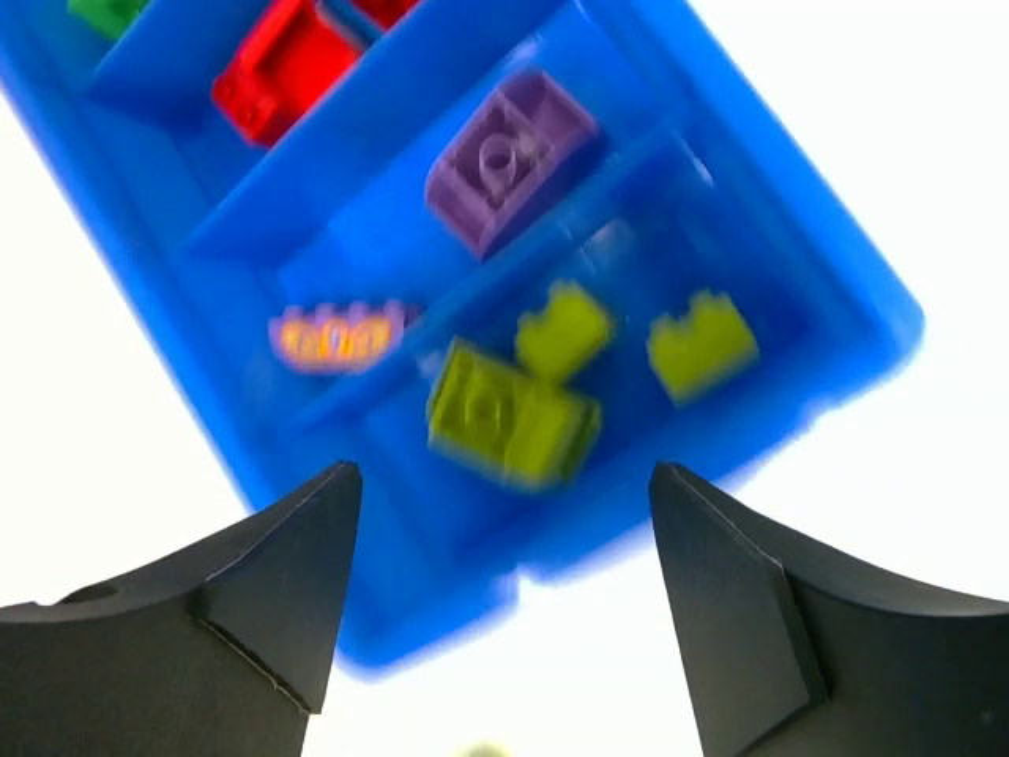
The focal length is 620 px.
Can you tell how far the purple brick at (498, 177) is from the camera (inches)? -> 8 in
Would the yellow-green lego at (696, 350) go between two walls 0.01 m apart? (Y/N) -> N
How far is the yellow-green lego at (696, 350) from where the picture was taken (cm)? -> 21 cm
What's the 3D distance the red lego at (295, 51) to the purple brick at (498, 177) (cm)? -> 9 cm
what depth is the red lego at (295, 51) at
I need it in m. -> 0.22 m
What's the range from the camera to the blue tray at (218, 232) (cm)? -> 24 cm
